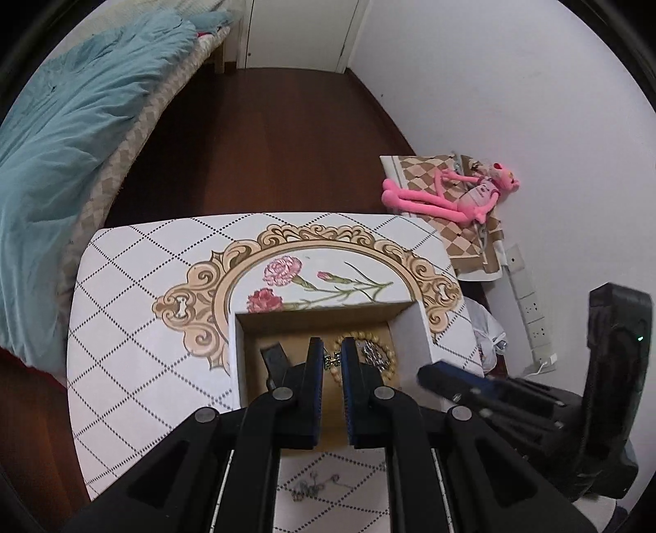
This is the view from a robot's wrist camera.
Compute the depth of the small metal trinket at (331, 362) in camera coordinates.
0.259 metres
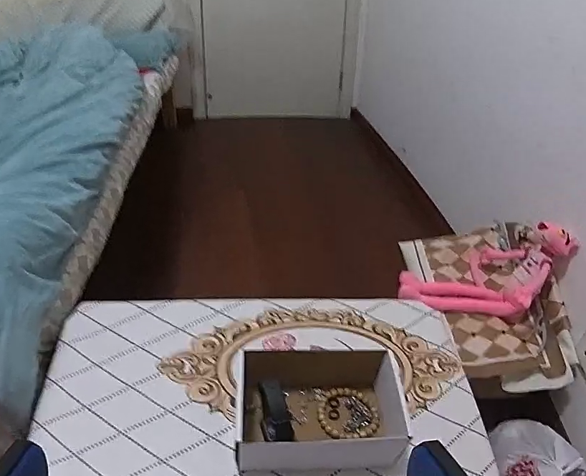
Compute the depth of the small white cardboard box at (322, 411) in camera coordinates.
0.493 metres
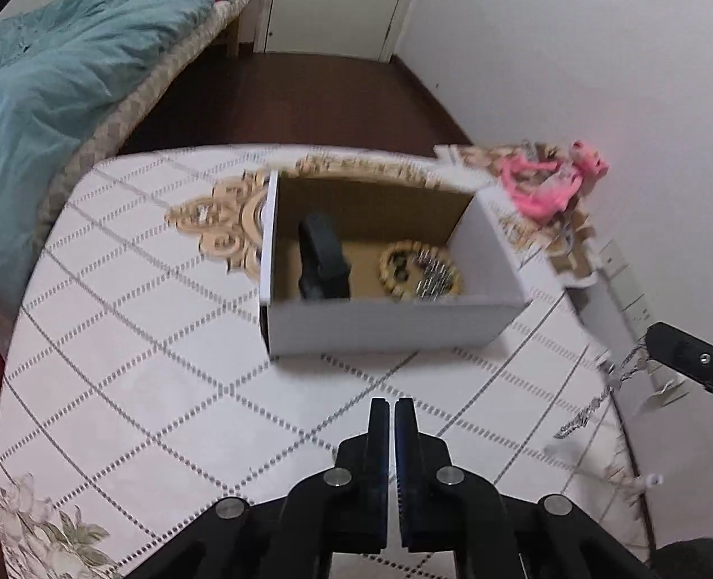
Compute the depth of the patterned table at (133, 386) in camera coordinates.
0.201 metres
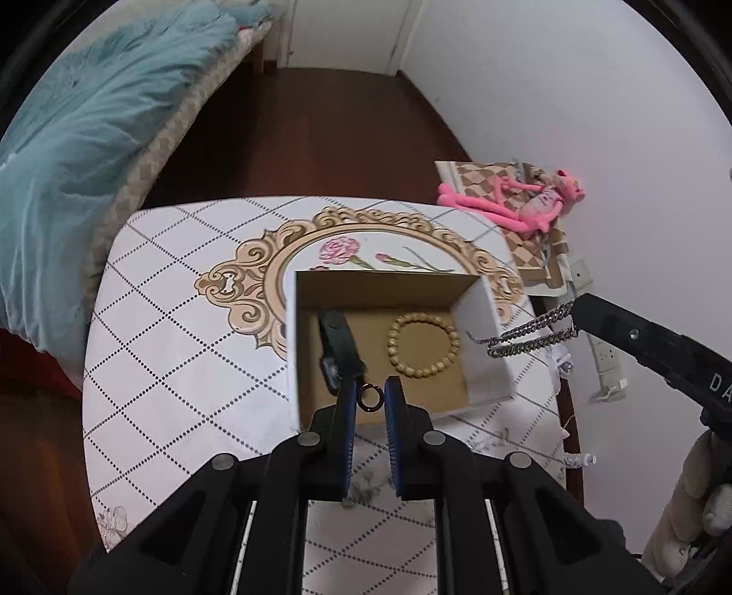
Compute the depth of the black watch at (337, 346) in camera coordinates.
0.212 metres
